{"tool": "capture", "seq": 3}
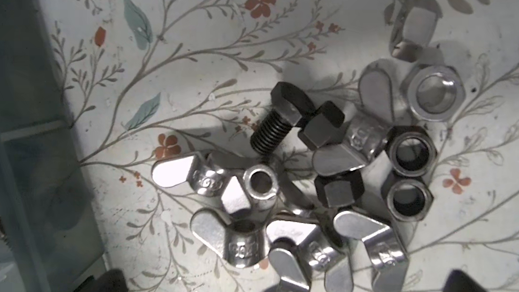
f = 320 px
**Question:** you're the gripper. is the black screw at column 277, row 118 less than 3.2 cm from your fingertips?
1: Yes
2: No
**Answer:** 2

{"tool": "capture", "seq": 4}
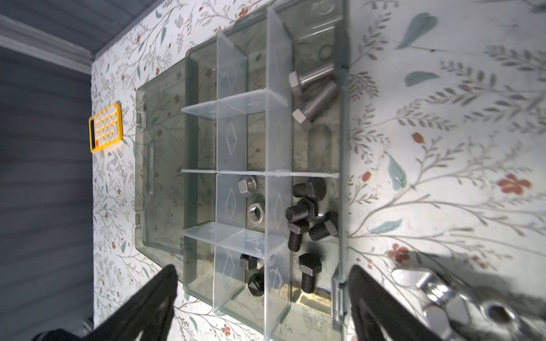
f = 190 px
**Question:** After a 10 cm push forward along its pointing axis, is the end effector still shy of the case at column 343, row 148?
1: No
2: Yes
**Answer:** 1

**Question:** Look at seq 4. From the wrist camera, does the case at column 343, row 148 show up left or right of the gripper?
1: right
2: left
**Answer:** 1

